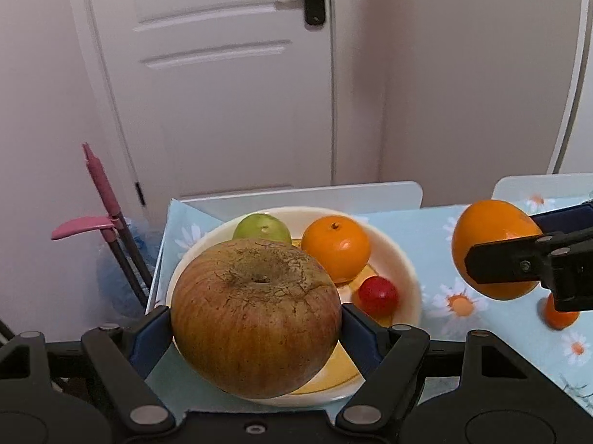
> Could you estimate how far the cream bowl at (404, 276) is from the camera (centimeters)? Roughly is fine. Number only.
28
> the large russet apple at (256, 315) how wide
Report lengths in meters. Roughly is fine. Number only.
0.06
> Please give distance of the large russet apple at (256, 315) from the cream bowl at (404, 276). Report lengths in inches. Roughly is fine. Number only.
8
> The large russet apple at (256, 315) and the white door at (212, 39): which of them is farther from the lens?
white door
